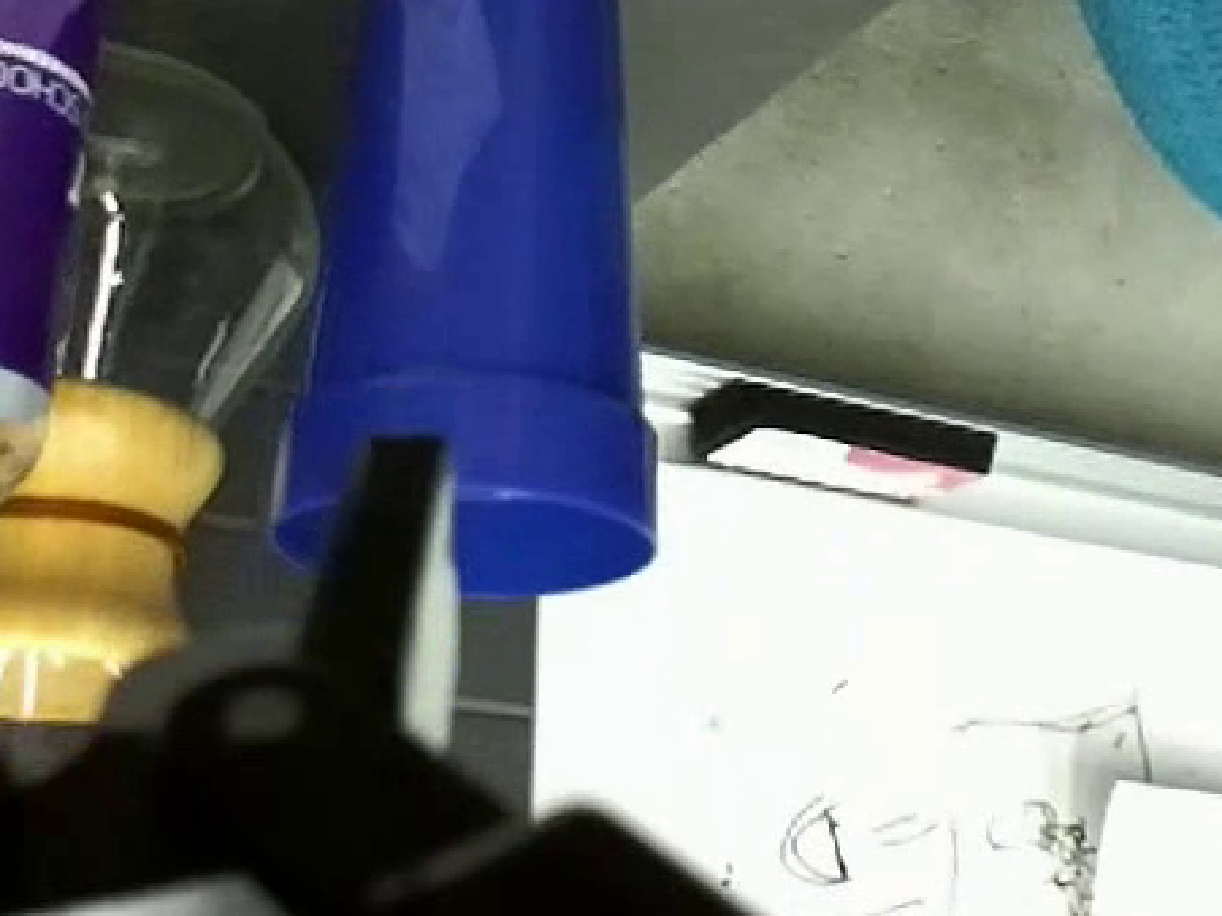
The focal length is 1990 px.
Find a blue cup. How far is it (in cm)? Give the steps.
Pixel: (480, 350)
Edges: (326, 236), (630, 274)
Size in the image = √((630 − 326)² + (274 − 236)²) = 306 px
True size ≈ 7.1 cm
Depth = focal length × true size ÷ size in the image = 1990 × 7.1 ÷ 306 = 46.2 cm
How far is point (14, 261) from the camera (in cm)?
40.7
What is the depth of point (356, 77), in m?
0.488
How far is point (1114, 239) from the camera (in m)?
1.081
